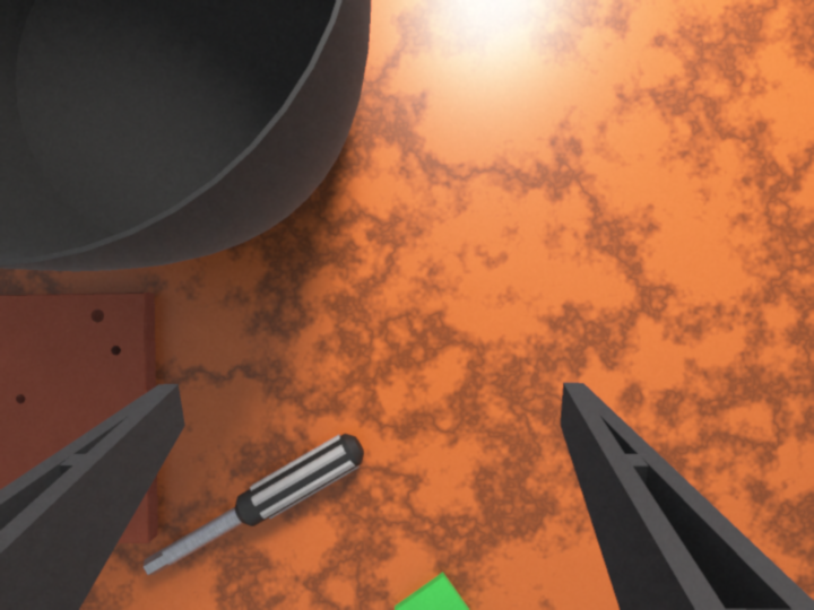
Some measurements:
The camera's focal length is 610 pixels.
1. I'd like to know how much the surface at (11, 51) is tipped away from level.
75°
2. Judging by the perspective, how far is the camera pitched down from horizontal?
88°
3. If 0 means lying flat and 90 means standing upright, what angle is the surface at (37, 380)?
0°
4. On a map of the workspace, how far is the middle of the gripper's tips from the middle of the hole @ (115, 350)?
0.121 m
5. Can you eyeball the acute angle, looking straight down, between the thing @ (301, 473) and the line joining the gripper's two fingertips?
30°
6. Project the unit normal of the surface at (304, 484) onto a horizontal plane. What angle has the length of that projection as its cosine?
82°
